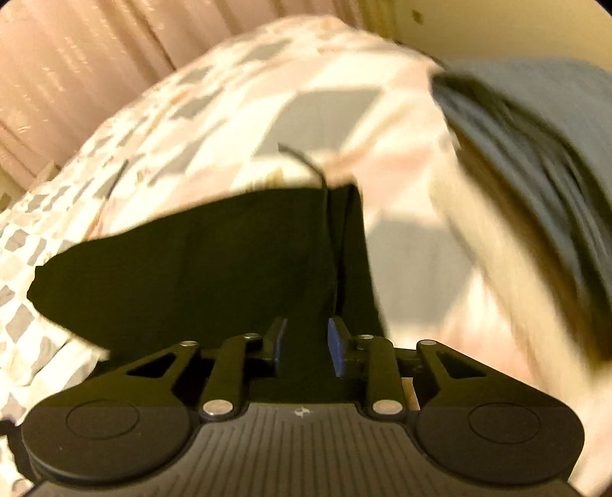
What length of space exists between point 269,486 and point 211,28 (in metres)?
1.816

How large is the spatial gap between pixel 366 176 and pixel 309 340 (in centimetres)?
20.7

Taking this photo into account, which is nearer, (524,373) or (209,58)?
(524,373)

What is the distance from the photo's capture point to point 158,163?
1.741 ft

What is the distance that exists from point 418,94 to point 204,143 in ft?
1.214

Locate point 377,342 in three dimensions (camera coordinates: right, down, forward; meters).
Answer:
(0.025, 0.028, 0.092)

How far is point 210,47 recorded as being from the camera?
4.086ft

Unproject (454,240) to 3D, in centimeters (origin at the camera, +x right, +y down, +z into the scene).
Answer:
(15.1, -2.0, 26.0)

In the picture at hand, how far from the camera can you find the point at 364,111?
1.208ft

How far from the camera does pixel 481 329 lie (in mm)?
213

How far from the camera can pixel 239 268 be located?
30.7 centimetres

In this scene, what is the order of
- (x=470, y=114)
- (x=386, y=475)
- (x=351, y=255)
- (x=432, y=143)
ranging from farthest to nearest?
(x=432, y=143)
(x=351, y=255)
(x=470, y=114)
(x=386, y=475)

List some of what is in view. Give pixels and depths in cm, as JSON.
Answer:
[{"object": "trousers", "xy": [230, 260], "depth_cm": 31.7}, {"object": "drawstring", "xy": [306, 161], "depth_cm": 37.2}]

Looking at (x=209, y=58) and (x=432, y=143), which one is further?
(x=209, y=58)

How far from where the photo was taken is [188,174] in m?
0.452

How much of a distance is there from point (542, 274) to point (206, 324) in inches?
12.37

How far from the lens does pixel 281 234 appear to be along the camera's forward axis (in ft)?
1.019

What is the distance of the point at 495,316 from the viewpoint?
0.213 meters
